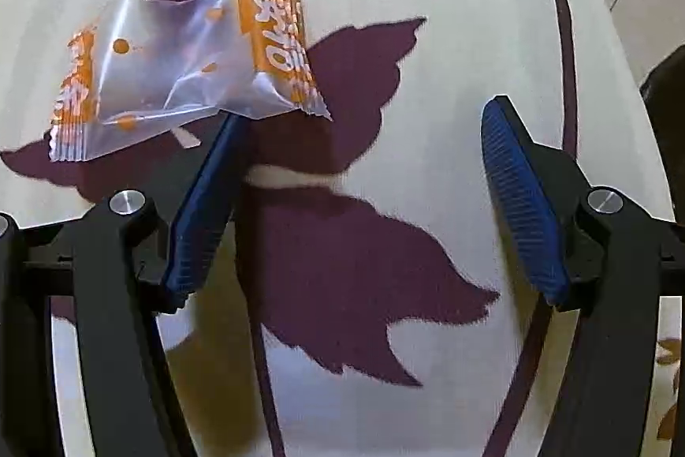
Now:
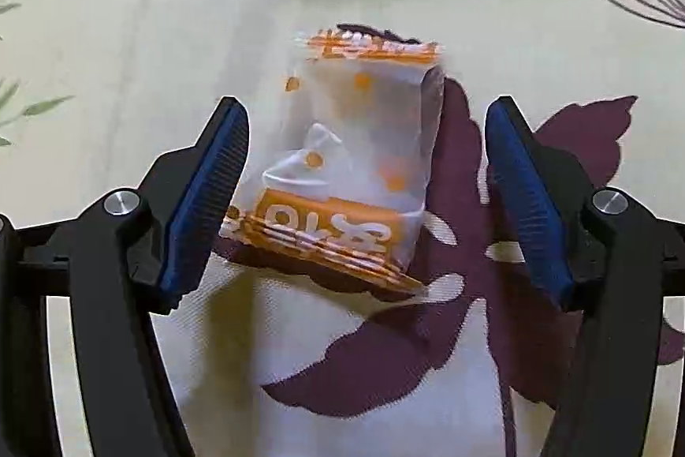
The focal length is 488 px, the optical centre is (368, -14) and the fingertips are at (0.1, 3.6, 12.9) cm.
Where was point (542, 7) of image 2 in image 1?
out of view
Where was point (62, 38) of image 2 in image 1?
out of view
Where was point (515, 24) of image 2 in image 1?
out of view
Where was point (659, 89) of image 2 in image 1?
[457, 11]
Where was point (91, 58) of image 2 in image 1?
out of view
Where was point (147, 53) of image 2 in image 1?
out of view
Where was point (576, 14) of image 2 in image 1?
out of view
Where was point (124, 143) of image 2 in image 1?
out of view
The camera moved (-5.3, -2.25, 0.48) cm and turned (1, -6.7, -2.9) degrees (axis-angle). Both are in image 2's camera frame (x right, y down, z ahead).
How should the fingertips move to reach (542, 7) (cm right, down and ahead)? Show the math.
In image 1: out of view, so can't triangulate
Depth ≈ 16.3 cm
Right of the camera ≈ 6.1 cm
Down from the camera ≈ 0.7 cm
Offset = (right, down, depth) − fingertips = (6.1, 0.7, 16.3) − (0.1, 3.6, 12.9) = (6.0, -2.9, 3.4) cm
Would closing now pinch that exact spot? no
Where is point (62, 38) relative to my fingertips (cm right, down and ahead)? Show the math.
In image 1: out of view, so can't triangulate
Depth ≈ 16.1 cm
Right of the camera ≈ -11.8 cm
Down from the camera ≈ 2.0 cm
Offset = (right, down, depth) − fingertips = (-11.8, 2.0, 16.1) − (0.1, 3.6, 12.9) = (-11.9, -1.6, 3.2) cm
Would closing now pinch that exact spot? no
